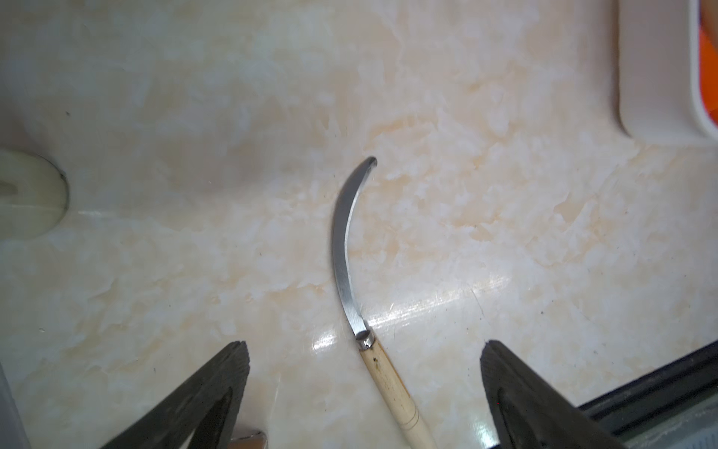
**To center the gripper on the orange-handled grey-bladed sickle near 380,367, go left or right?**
Right.

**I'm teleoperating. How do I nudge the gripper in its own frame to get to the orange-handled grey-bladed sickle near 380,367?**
0.7 in to the right, then 5.2 in down, then 3.3 in forward.

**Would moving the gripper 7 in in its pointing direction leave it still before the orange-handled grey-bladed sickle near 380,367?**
No.

